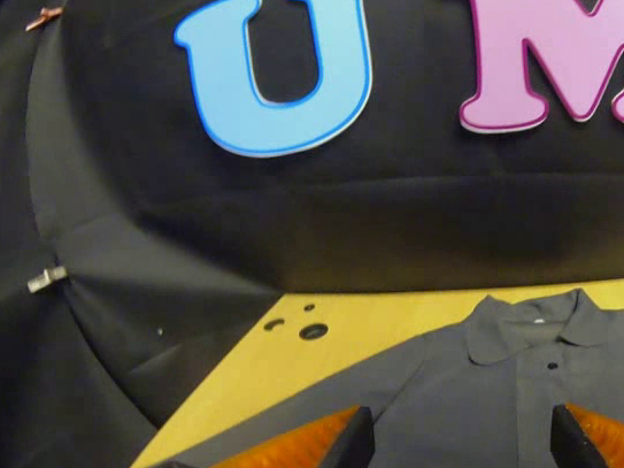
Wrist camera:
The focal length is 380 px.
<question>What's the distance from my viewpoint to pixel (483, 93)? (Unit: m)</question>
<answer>0.393</answer>
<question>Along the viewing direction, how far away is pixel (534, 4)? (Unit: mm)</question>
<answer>305</answer>
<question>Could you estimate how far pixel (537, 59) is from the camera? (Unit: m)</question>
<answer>0.338</answer>
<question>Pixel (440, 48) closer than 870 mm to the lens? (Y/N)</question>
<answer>Y</answer>
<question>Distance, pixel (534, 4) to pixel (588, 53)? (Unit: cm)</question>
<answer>9.9</answer>
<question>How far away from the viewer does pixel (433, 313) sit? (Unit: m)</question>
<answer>0.557</answer>
